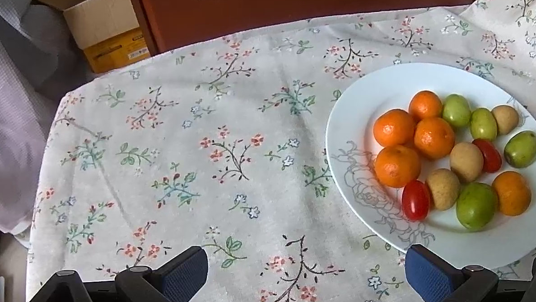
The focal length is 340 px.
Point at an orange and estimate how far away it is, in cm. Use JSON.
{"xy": [398, 165], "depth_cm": 22.9}
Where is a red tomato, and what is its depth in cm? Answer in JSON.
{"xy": [415, 198], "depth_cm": 21.7}
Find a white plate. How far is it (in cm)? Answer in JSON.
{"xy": [505, 238], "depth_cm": 21.0}
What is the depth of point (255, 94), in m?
0.31
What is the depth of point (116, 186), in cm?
25.7
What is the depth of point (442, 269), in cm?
10.7
